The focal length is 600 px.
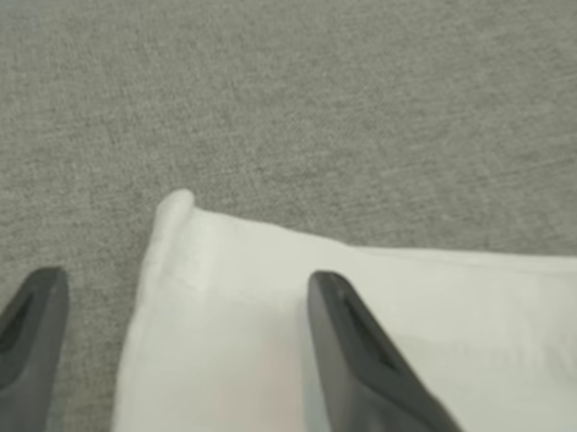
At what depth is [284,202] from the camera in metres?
0.129

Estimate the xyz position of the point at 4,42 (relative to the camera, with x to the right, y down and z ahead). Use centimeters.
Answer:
(-7.5, -4.7, 15.0)

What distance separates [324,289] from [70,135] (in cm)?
7.0

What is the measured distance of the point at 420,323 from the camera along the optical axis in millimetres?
117

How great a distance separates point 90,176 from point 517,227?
9.0cm

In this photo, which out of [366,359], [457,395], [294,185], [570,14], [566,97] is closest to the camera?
[366,359]

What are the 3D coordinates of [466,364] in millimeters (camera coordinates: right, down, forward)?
(31, 27, 114)

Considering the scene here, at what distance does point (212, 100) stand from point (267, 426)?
0.256 feet

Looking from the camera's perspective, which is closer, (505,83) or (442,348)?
(442,348)

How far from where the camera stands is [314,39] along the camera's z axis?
163 millimetres

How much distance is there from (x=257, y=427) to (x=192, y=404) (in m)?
0.012

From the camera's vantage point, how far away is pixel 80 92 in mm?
140

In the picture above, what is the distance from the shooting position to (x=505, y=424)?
0.107m

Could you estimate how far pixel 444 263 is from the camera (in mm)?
125

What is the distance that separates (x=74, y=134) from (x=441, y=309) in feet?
0.282

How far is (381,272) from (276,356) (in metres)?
0.028

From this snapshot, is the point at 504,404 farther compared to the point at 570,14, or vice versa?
the point at 570,14

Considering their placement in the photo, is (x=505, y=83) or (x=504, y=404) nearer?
(x=504, y=404)

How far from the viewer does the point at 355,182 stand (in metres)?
0.135

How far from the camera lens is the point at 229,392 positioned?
0.338 feet

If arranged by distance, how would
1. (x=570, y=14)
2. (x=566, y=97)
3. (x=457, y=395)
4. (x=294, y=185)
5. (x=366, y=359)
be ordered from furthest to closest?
(x=570, y=14) → (x=566, y=97) → (x=294, y=185) → (x=457, y=395) → (x=366, y=359)

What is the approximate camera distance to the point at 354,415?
0.273ft

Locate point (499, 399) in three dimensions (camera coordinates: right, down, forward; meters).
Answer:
(0.036, 0.032, 0.110)
